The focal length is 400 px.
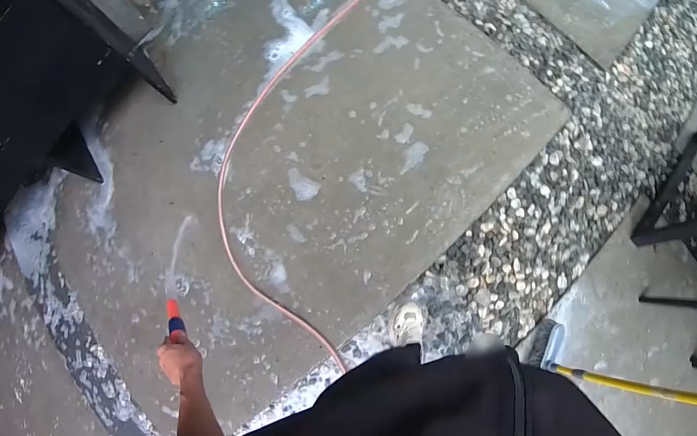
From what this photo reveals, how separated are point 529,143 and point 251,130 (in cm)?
102.2

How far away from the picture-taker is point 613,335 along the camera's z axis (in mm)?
1146

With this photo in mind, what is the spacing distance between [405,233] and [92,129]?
1.500 metres

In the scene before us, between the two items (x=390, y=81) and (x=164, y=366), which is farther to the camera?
(x=390, y=81)

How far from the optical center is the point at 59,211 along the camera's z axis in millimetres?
1566

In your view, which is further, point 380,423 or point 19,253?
point 19,253

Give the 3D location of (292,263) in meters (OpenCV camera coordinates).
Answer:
(-0.191, 0.158, 1.366)

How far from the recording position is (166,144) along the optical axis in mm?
1492

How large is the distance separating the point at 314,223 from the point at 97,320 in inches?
42.27

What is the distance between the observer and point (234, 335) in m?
1.351

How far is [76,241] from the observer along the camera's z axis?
152.0 centimetres

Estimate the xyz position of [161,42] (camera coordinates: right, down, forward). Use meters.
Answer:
(-0.880, -0.798, 1.590)

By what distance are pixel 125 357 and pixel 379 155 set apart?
4.271 ft

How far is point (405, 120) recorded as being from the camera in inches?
53.71

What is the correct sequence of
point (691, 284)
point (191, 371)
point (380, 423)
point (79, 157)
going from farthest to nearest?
1. point (79, 157)
2. point (691, 284)
3. point (191, 371)
4. point (380, 423)

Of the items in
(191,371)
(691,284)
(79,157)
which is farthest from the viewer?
(79,157)

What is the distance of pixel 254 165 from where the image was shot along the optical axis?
1436 mm

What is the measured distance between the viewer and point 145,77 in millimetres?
1441

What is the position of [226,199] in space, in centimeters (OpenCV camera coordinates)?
(-44.6, -6.1, 142.6)

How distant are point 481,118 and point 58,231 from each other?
6.304 ft

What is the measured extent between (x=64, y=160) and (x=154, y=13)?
0.846 meters

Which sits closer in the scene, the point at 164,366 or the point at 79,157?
the point at 164,366

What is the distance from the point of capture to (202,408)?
45.2 centimetres
